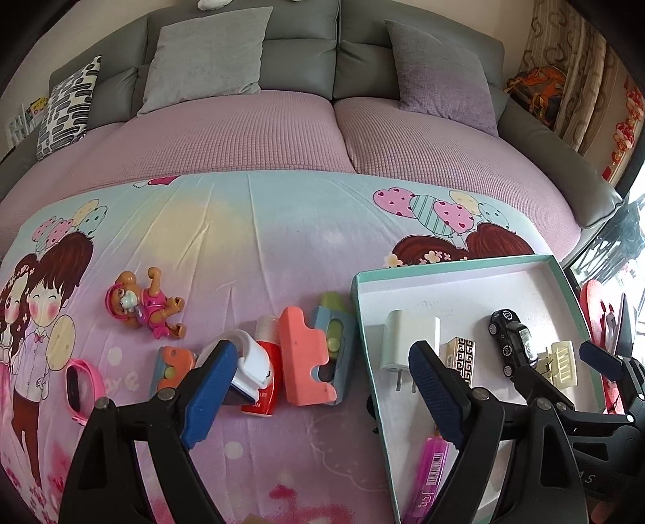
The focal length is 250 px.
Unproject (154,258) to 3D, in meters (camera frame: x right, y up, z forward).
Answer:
(-0.170, 0.019, 0.211)

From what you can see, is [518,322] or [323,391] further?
[518,322]

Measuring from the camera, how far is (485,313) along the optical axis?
0.665 feet

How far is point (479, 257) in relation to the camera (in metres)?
0.251

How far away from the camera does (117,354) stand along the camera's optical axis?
155 millimetres

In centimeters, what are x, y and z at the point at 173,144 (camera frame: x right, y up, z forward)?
(-28.2, 25.5, 36.1)

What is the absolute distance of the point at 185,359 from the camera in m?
0.149

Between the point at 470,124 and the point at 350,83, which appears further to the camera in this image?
the point at 350,83

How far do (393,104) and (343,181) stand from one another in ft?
1.761

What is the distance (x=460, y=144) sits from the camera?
456mm

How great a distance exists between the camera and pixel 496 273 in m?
0.225

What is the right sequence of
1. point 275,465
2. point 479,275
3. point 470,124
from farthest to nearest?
point 470,124 > point 479,275 > point 275,465

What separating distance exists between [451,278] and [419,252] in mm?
45

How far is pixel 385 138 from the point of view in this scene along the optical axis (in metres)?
0.428

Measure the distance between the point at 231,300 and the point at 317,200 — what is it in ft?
0.500

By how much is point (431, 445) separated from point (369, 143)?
1.583 feet

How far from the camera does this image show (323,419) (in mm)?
153
